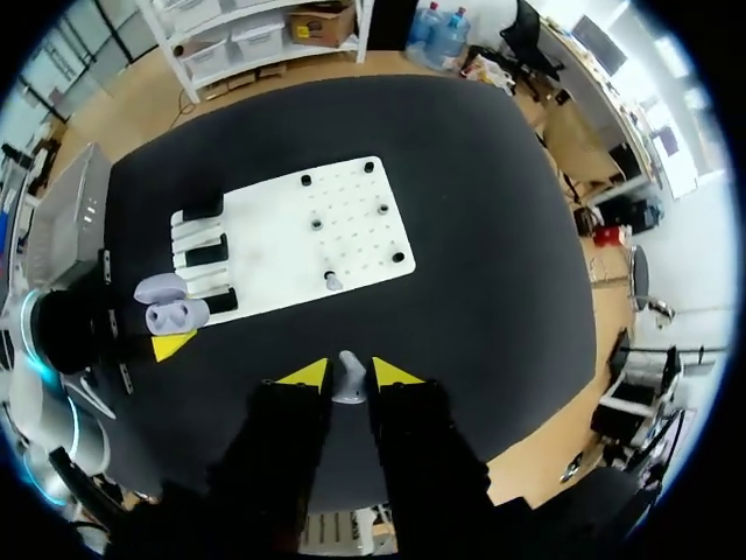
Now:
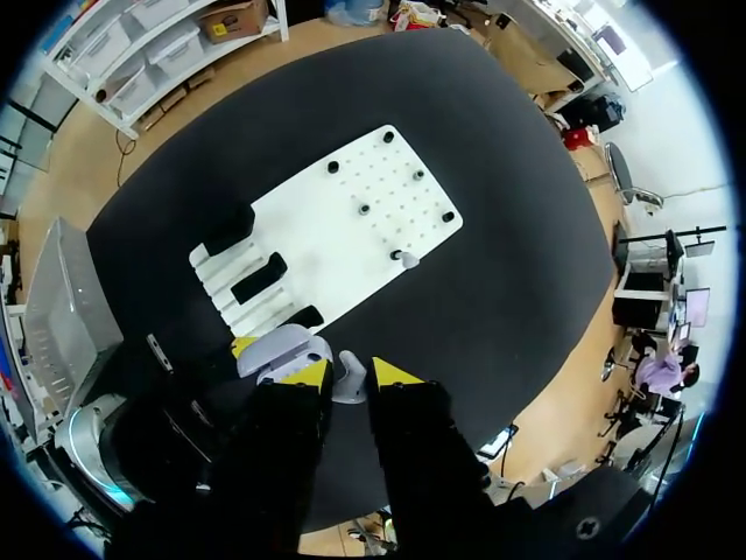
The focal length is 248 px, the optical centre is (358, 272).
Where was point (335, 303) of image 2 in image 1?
[259, 297]
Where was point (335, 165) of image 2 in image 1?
[307, 178]
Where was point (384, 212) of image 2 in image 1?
[335, 234]
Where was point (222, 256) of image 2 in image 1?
[193, 224]
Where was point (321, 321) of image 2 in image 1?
[234, 306]
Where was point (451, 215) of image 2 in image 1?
[401, 257]
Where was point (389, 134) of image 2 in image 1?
[370, 165]
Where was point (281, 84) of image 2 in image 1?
[301, 97]
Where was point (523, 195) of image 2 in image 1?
[501, 263]
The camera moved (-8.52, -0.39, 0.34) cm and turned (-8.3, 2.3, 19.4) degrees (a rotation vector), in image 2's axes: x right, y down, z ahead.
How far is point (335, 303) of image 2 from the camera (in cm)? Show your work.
Match in image 1: (259, 297)
Lens distortion: small
Without the rotation = (259, 297) rotated by (8.3, -2.3, -19.4) degrees = (257, 295)
Disparity in x = 257 - 335 = -78 px
Pixels from centre = 257 - 358 = -101 px
Depth = (focal length · move right - pixels from centre · move ahead) / disparity = (248 · (-8.52) - (-101) · 0.34) / (-78) = (-2112.96 - (-34.34)) / (-78) = -2078.62 / (-78) = 26.6 cm
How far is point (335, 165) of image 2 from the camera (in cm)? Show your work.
Match in image 1: (307, 178)
Lens distortion: too large to triangulate
Depth by eye ≈ 25.0 cm
